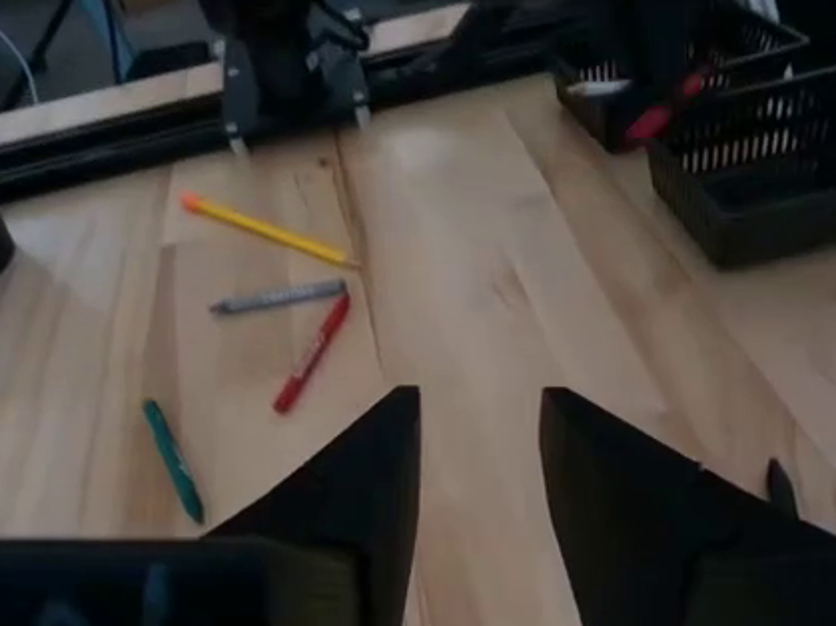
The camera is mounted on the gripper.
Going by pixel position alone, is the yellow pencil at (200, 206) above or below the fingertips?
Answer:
The yellow pencil at (200, 206) appears above the fingertips in the picture.
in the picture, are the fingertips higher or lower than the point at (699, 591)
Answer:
In the picture, the fingertips appear higher than the point at (699, 591).
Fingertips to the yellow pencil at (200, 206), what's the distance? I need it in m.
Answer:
My estimate: 0.436 meters.
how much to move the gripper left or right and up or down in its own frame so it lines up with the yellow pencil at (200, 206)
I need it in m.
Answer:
The gripper should go 0.189 meters left and 0.037 meters down.
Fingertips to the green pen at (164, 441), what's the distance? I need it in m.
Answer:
My estimate: 0.277 meters.
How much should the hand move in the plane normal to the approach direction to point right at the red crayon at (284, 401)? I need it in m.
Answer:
To center the red crayon at (284, 401) on the tool axis, the gripper moves 0.091 meters left and 0.108 meters down.
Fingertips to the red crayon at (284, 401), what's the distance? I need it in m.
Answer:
My estimate: 0.254 meters.
